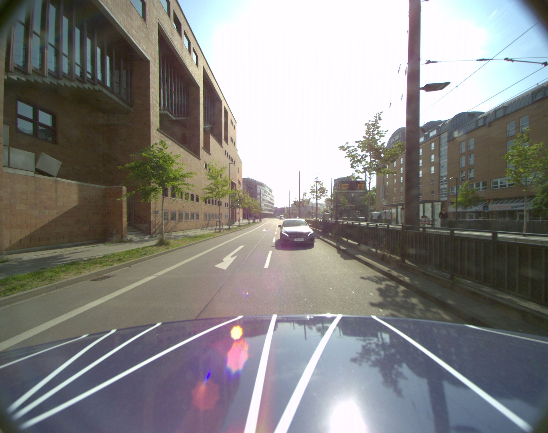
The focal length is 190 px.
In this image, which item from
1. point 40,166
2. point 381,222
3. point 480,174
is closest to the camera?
point 40,166

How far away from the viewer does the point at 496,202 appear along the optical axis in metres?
32.1

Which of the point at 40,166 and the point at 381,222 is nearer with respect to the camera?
the point at 40,166

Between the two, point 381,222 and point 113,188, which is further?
point 381,222

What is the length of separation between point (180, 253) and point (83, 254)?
392 centimetres

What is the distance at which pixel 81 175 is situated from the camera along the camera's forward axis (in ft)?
41.5

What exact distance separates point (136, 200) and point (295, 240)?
39.5 ft

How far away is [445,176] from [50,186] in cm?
5788

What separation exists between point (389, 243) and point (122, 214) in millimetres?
13873

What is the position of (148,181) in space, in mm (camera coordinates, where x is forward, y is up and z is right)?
(9822, 1871, -6443)

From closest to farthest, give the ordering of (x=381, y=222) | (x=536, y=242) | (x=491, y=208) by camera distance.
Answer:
(x=536, y=242) → (x=381, y=222) → (x=491, y=208)

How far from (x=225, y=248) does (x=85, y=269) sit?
18.8ft

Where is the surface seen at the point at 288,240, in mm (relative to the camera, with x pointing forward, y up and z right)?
(10695, -1228, 731)

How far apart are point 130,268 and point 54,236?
5.50 m

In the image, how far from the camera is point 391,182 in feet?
202

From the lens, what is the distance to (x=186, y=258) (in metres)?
8.40

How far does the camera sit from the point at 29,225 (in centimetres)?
808

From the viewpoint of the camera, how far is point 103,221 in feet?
37.2

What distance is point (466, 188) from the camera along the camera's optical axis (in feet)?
120

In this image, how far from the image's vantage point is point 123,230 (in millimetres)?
11640

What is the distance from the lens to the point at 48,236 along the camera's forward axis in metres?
8.74

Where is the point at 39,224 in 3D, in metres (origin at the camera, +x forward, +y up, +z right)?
(8.38, -0.25, -10.28)

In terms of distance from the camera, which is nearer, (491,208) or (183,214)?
(183,214)
